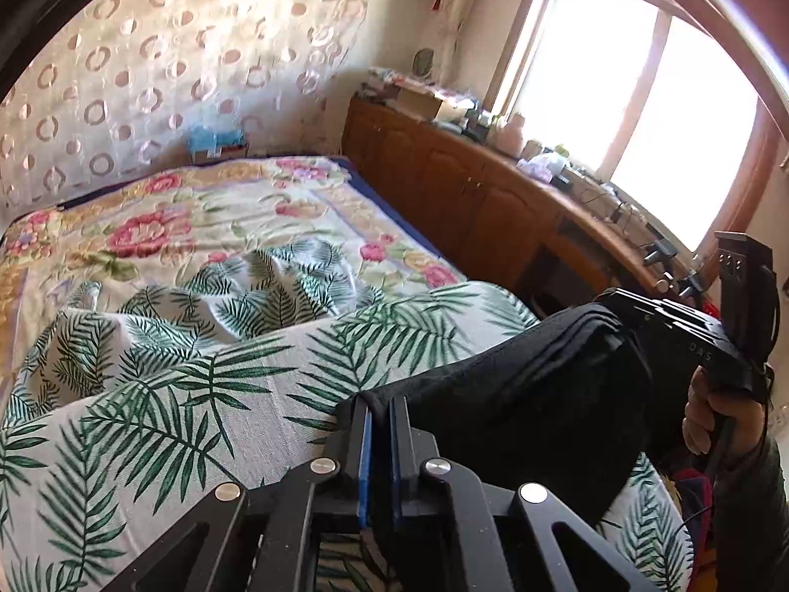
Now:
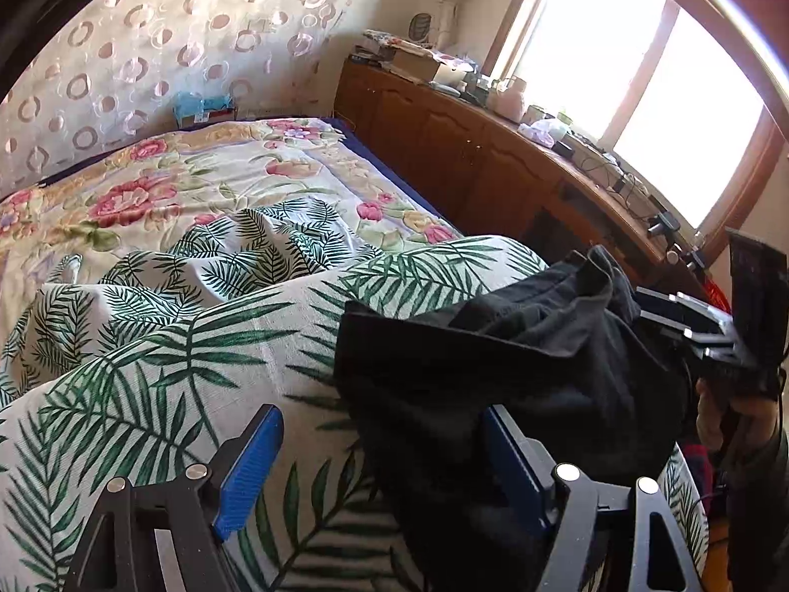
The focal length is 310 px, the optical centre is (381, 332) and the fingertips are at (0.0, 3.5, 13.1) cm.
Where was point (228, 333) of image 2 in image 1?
[242, 368]
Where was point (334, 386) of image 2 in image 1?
[324, 412]
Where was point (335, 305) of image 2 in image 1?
[327, 348]
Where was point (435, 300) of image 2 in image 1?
[411, 343]
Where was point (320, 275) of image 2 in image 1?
[317, 322]
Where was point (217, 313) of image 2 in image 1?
[234, 352]
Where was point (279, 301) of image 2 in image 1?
[282, 344]
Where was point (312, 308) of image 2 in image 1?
[308, 350]
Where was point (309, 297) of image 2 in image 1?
[306, 341]
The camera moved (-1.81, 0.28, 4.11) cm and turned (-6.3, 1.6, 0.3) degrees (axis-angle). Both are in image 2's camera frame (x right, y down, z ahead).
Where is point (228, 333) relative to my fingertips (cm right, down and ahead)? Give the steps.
In image 1: (242, 368)
Lens distortion: small
Corrected for the turn = (242, 368) rotated by (6.3, -1.6, -0.3) degrees = (233, 335)
Shift in x = 233 − 228 = 5 px, too small to triangulate
Depth by eye ≈ 13.8 cm
Right of the camera ≈ -7.5 cm
Down from the camera ≈ 0.0 cm
Offset = (right, down, depth) − fingertips = (-7.5, 0.0, 13.8) − (0.0, 3.5, 13.1) = (-7.5, -3.5, 0.7) cm
Between the fingers? no
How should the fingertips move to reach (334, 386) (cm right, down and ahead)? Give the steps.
In image 1: (324, 412)
Lens distortion: too large to triangulate
Depth by eye ≈ 13.9 cm
Right of the camera = (x − centre x) × depth ÷ focal length = (334 − 381) × 13.9 ÷ 310 = -2.1 cm
Down from the camera = (y − centre y) × depth ÷ focal length = (386 − 332) × 13.9 ÷ 310 = 2.4 cm
Offset = (right, down, depth) − fingertips = (-2.1, 2.4, 13.9) − (0.0, 3.5, 13.1) = (-2.1, -1.1, 0.8) cm
Between the fingers? maybe
